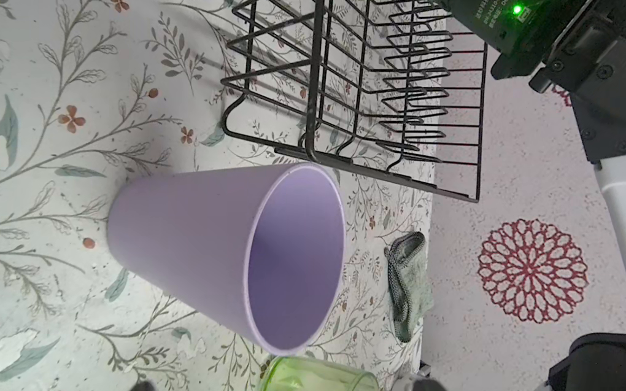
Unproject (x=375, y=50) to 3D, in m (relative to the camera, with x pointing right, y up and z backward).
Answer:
(0.081, 0.185, -0.550)

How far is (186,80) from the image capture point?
0.291 m

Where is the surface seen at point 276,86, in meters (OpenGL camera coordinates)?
(-0.036, 0.096, -0.379)

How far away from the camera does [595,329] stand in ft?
2.367

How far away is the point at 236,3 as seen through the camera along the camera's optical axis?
327 mm

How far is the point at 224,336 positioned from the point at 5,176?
0.206 metres

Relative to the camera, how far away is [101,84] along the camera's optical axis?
239 mm

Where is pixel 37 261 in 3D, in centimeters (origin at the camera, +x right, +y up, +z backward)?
(-15.1, -3.3, -21.9)

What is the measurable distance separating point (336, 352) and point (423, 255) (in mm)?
251

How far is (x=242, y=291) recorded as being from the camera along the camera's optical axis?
0.171m

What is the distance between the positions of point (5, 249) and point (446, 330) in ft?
2.607

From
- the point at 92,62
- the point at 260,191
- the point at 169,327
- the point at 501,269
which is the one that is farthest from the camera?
the point at 501,269

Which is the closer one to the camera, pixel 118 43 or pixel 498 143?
pixel 118 43

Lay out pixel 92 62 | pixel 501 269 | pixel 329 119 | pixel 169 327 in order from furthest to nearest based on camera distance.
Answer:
pixel 501 269
pixel 329 119
pixel 169 327
pixel 92 62

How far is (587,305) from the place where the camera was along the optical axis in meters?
0.728

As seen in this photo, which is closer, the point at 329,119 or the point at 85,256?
the point at 85,256

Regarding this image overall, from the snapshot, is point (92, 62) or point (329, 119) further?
point (329, 119)

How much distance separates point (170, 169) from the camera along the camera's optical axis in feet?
0.942

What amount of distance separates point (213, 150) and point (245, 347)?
170 millimetres

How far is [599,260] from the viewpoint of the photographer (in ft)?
2.368

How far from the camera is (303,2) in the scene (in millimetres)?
405

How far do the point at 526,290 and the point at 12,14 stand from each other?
2.707ft

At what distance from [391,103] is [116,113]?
1.423ft
